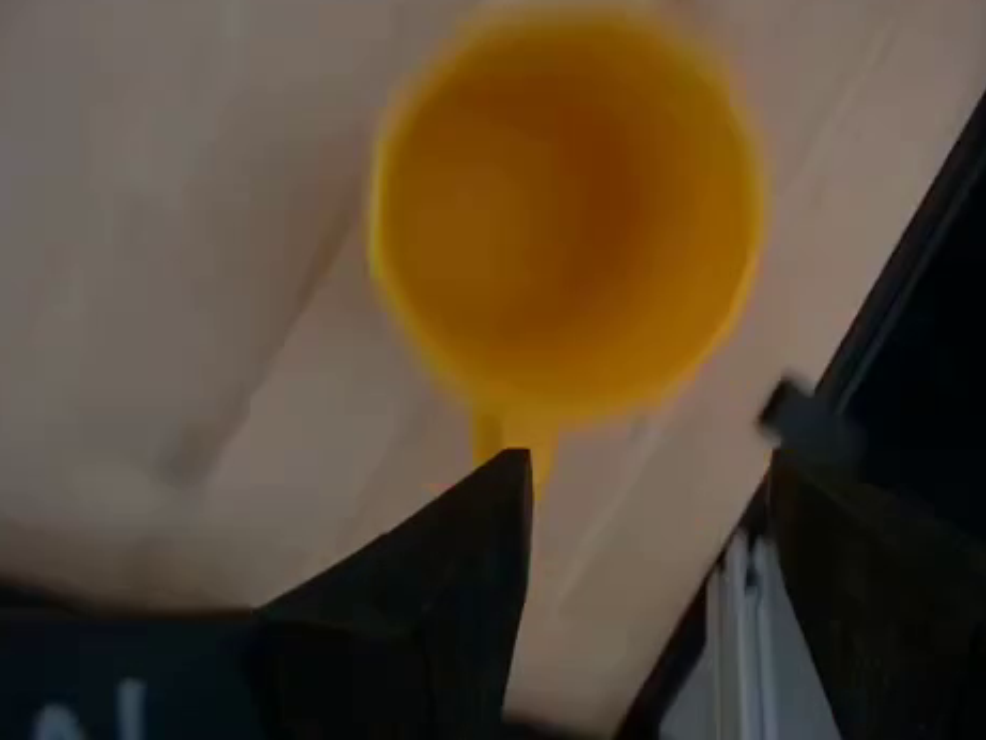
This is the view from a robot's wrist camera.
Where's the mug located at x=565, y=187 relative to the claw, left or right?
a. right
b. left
b.
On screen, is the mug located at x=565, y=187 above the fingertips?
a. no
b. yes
b.
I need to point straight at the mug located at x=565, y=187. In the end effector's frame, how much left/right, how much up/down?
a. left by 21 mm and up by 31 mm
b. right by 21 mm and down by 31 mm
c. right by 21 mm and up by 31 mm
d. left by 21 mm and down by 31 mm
a.
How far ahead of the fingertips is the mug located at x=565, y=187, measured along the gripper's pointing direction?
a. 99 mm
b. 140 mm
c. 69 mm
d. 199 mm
b.
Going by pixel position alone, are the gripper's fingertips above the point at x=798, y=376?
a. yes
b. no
b.
